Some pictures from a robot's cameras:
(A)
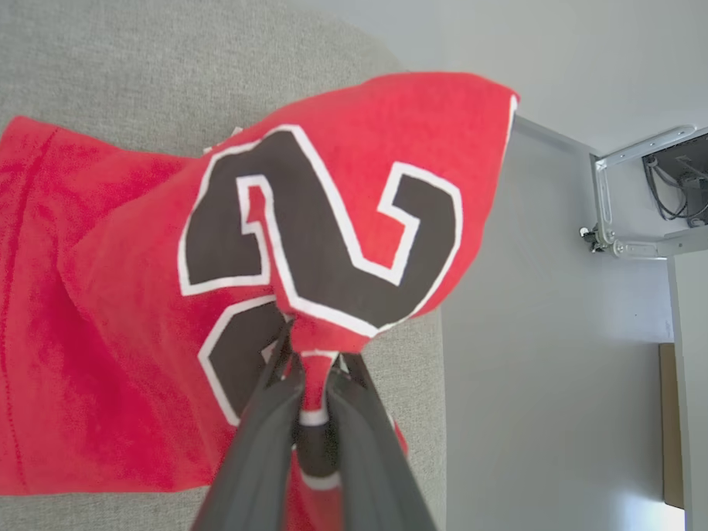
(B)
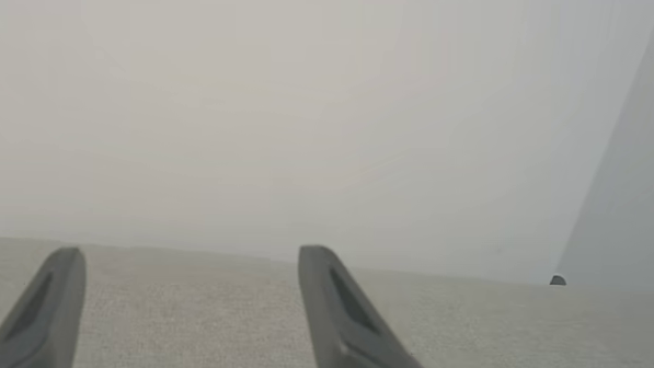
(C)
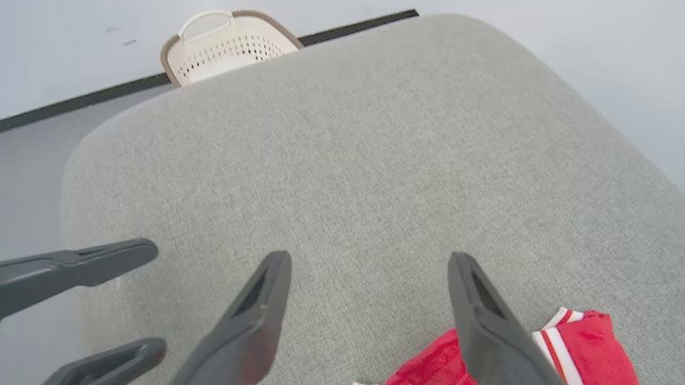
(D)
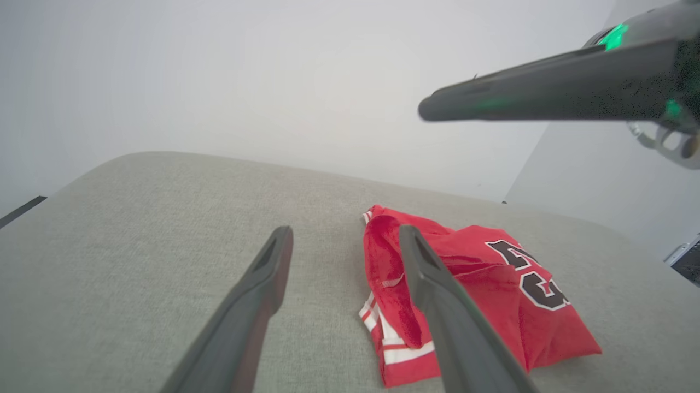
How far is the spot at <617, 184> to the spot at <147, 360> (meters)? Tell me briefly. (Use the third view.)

roughly 0.389 m

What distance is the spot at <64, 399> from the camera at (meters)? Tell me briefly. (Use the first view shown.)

0.153 m, roughly.

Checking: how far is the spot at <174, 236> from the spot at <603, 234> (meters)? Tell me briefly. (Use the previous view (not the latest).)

About 0.353 m, straight-line.

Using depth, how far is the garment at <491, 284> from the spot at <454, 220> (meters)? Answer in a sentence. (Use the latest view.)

My estimate is 0.175 m.

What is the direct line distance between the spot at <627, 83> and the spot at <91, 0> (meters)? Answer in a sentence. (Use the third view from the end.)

I'd say 0.716 m.

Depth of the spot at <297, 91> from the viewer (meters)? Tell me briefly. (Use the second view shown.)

Maybe 0.720 m.

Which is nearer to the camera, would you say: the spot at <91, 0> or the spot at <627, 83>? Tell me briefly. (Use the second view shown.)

Looks like the spot at <91, 0>.

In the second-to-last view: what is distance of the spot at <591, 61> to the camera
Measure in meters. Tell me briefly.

Looks like 0.618 m.

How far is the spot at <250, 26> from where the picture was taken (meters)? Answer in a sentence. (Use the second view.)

The camera is 0.673 m from the spot at <250, 26>.

